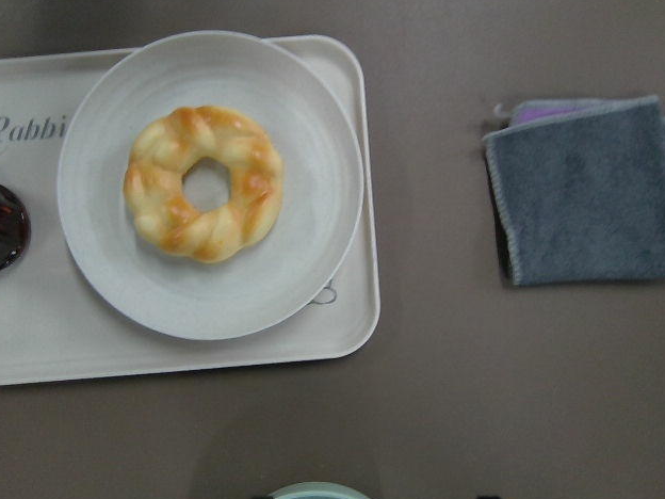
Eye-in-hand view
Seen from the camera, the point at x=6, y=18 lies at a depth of 33.4 centimetres.
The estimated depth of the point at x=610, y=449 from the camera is 34.4 centimetres.
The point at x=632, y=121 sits 33.9 centimetres from the camera.
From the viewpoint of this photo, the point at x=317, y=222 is 33.6 centimetres away.
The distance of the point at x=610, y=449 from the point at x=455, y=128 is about 24.9 centimetres.
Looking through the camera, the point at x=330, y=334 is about 33.9 centimetres away.
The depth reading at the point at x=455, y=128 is 34.5 centimetres.
